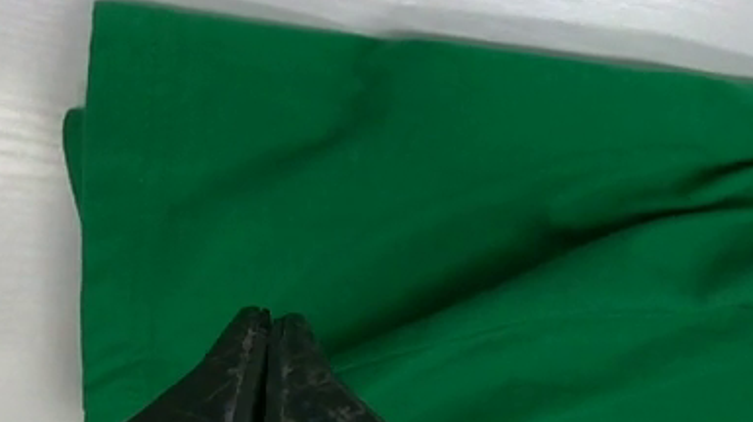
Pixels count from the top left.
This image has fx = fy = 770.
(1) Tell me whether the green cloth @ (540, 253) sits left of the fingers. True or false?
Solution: false
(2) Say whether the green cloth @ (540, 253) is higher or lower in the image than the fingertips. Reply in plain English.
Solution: The green cloth @ (540, 253) is higher in the image.
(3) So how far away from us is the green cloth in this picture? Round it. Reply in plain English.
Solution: The distance from the camera to the green cloth is 23 cm.
